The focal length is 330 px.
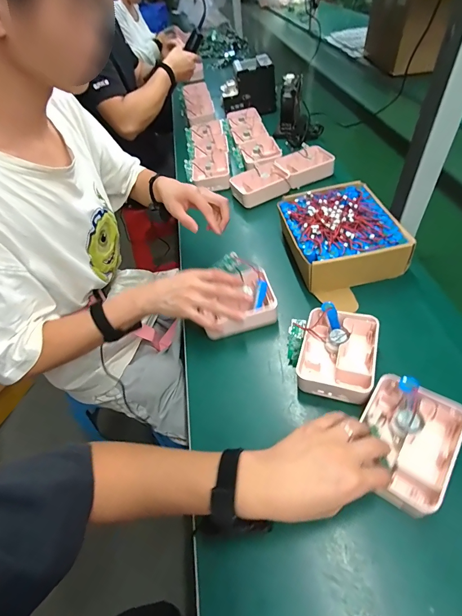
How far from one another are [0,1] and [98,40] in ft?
0.359

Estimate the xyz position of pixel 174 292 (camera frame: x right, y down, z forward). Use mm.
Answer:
(-92, -25, 534)

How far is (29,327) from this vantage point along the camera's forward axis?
19.85 inches

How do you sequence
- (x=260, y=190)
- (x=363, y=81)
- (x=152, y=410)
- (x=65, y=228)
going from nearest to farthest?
(x=65, y=228) → (x=152, y=410) → (x=260, y=190) → (x=363, y=81)

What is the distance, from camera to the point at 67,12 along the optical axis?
38.0 centimetres

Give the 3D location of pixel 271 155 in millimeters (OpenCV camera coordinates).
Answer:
(107, -407, 871)

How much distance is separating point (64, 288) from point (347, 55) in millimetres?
1664

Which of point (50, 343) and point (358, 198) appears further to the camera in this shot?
point (358, 198)

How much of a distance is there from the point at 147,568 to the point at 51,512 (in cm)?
125.5

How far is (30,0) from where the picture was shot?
0.356 m

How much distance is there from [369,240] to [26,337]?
1.859 feet

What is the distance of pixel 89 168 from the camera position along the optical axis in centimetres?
62.2

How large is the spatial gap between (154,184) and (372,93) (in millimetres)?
1249

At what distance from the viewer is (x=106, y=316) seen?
52.7cm

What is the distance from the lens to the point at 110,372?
0.683 meters

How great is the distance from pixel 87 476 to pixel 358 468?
261 millimetres

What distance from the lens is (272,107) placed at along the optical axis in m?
1.105

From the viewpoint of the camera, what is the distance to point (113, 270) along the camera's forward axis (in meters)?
0.727

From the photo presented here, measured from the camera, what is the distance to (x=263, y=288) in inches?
20.96

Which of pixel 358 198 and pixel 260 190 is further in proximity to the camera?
pixel 260 190

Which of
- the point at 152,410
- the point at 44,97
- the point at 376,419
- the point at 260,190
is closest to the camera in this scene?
the point at 376,419

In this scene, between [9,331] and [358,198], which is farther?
[358,198]

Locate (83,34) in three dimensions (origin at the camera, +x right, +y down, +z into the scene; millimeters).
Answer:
(-184, -340, 407)
